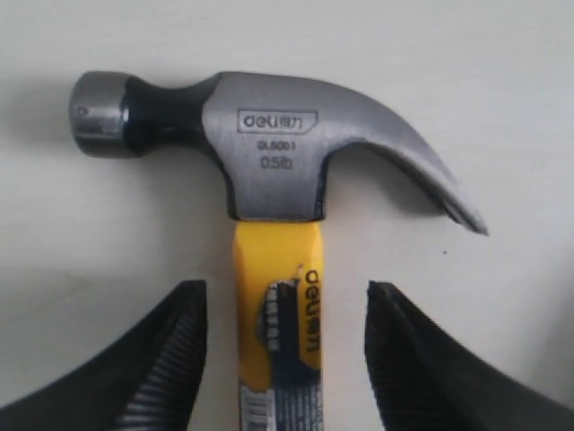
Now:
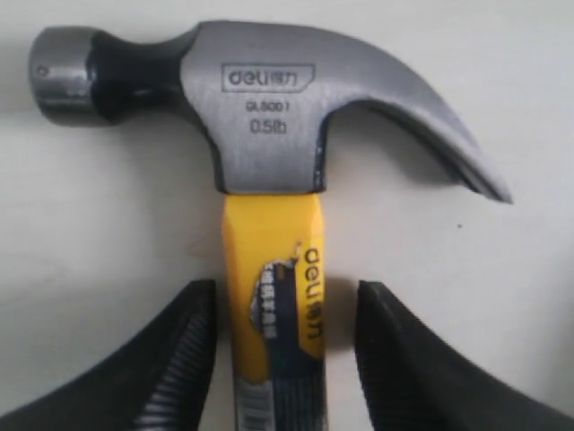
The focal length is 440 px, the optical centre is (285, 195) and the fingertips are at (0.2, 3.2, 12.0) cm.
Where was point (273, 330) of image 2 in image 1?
[276, 343]
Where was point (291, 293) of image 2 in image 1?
[293, 309]
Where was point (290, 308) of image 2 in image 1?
[291, 323]
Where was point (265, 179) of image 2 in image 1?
[272, 208]
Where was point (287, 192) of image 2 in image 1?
[291, 220]
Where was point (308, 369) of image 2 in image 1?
[306, 379]
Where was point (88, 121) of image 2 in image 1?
[117, 153]
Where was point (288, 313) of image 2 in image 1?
[290, 328]
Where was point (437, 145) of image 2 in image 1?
[423, 182]
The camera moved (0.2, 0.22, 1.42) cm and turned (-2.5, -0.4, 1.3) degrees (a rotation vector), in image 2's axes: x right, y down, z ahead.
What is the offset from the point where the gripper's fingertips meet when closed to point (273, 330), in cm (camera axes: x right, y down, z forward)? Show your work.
Match in image 1: (276, 343)
Lens distortion: small
With the camera's turn undone = (276, 343) rotated by (2.5, 0.4, -1.3) degrees = (282, 322)
Parallax in x = 282 - 273 = 9 px, too small to triangulate
Depth by eye: about 10.5 cm
Right of the camera = (x - centre x) * depth / focal length = (273 - 285) * 10.5 / 440 = -0.3 cm
Down from the camera = (y - centre y) * depth / focal length = (330 - 195) * 10.5 / 440 = 3.2 cm
Offset = (right, down, depth) - fingertips = (-0.3, 3.2, 10.5) - (0.2, 3.2, 12.0) = (-0.5, 0.0, -1.5) cm
Is that point where the fingertips would close? yes
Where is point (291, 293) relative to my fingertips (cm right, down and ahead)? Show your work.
Match in image 1: (293, 309)
Lens distortion: small
With the camera's turn undone = (293, 309) rotated by (2.5, 0.4, -1.3) degrees = (298, 289)
Parallax in x = 298 - 291 = 7 px, too small to triangulate
Depth by eye: about 10.5 cm
Right of the camera = (x - centre x) * depth / focal length = (291 - 285) * 10.5 / 440 = 0.1 cm
Down from the camera = (y - centre y) * depth / focal length = (293 - 195) * 10.5 / 440 = 2.3 cm
Offset = (right, down, depth) - fingertips = (0.1, 2.3, 10.5) - (0.2, 3.2, 12.0) = (-0.1, -0.9, -1.5) cm
Is that point where the fingertips would close? maybe
